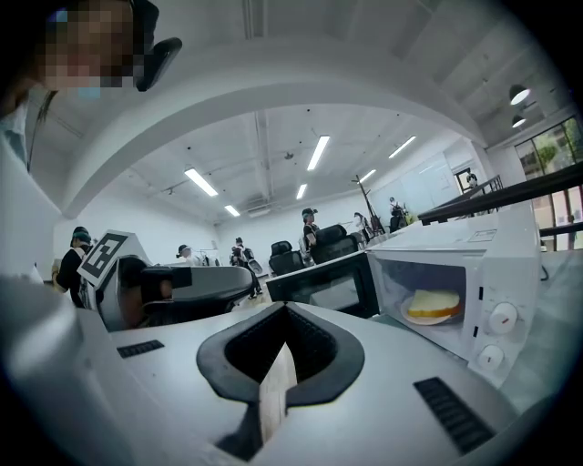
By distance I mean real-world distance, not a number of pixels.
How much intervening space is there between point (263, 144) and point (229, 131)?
80.0 cm

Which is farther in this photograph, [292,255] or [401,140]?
[401,140]

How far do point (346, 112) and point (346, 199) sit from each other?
10.224ft

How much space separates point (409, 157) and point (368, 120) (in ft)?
7.226

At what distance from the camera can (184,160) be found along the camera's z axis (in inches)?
86.43

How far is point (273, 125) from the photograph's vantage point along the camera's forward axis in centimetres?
233.7

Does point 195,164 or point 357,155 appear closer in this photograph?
point 195,164

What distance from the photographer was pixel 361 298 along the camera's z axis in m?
0.403

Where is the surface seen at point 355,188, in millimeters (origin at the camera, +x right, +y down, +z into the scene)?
(2624, -1746, 5021)

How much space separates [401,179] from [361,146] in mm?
1829

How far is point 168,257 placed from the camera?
2633 mm

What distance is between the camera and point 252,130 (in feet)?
7.279

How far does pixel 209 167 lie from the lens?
107.12 inches

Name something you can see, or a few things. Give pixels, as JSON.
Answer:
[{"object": "pale plate", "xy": [413, 319]}, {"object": "food", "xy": [434, 303]}]

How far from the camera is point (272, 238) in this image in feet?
15.878

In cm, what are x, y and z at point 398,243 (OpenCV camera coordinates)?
(30.7, 3.1, 32.7)

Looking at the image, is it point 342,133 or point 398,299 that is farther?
point 342,133

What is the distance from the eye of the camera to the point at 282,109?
203.5 centimetres
